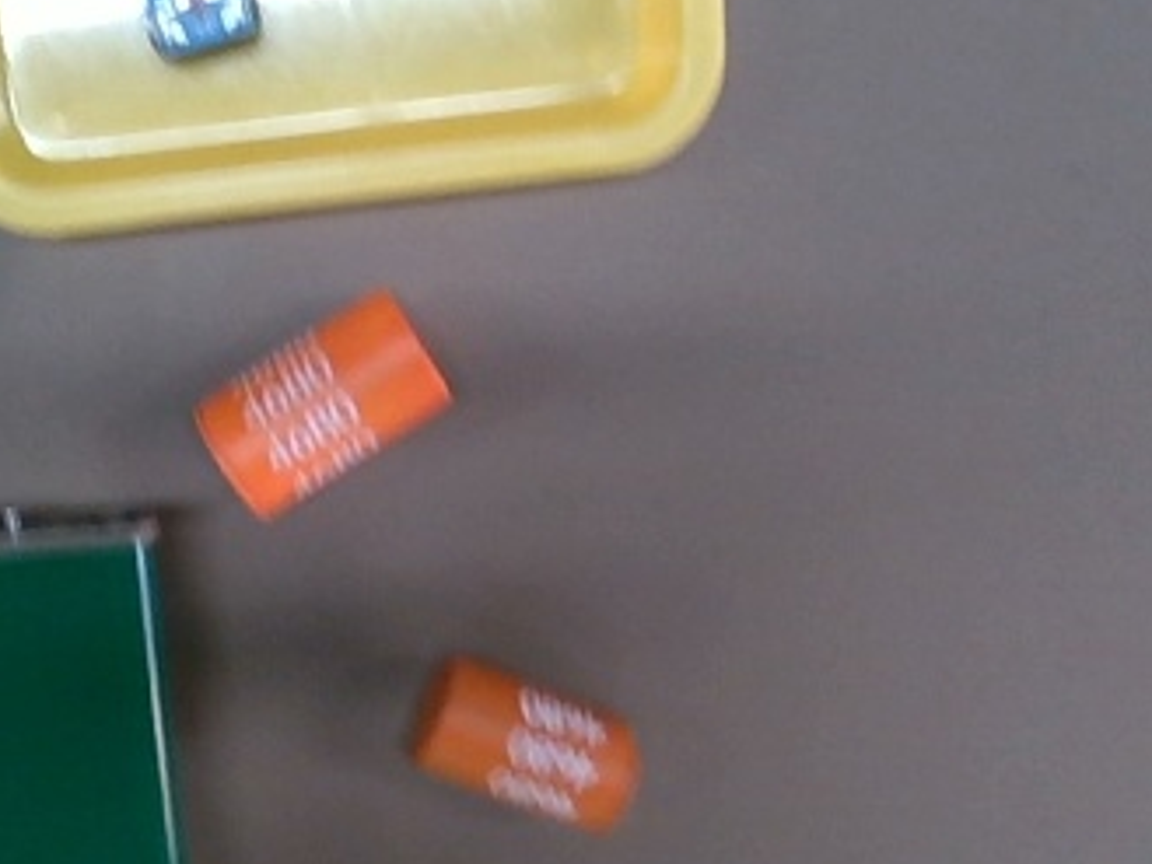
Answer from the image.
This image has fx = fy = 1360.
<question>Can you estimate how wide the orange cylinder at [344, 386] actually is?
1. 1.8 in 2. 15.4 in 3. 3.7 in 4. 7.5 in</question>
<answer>1. 1.8 in</answer>
